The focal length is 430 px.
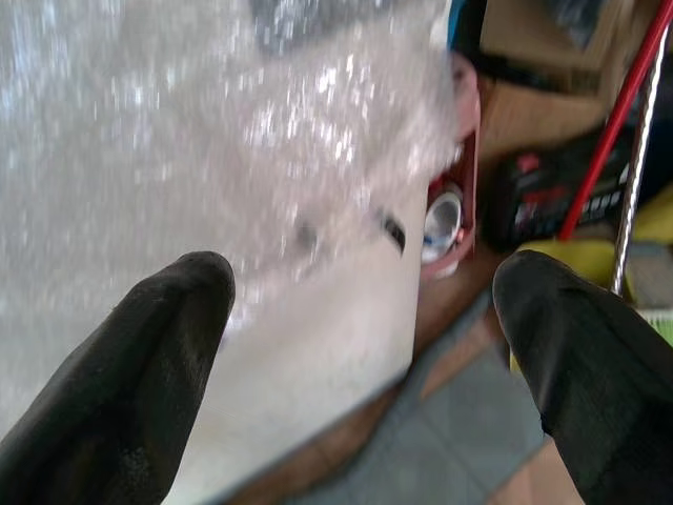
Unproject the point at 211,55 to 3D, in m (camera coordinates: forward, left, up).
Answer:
(0.237, 0.071, 0.110)

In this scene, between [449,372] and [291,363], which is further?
[449,372]

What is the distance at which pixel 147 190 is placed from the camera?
0.845 ft

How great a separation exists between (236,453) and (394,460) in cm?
30.8

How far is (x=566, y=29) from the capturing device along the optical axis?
2.329 feet

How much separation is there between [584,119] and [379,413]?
2.428ft

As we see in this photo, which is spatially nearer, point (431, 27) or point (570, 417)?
point (570, 417)

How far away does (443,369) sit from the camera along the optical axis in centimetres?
87.8

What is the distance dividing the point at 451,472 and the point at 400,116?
71.0cm

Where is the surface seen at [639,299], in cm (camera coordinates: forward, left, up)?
(91.1, -65.7, -10.7)

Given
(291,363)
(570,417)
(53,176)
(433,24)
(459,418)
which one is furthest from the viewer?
(459,418)

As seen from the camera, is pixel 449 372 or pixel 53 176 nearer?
pixel 53 176

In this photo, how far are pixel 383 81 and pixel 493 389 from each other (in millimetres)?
732

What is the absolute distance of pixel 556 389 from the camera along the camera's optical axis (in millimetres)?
77

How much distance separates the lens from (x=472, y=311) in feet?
3.032

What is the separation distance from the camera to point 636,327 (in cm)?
6.7

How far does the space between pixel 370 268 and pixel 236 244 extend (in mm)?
214

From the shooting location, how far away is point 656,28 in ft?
1.935

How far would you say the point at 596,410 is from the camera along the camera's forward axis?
6.7cm

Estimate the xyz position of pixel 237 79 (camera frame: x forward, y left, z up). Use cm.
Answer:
(25.3, 6.0, 10.2)

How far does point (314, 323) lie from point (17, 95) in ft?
1.200

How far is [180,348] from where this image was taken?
0.233 ft

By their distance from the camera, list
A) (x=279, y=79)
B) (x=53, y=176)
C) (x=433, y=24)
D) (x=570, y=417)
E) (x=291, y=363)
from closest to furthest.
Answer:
(x=570, y=417) → (x=53, y=176) → (x=279, y=79) → (x=433, y=24) → (x=291, y=363)
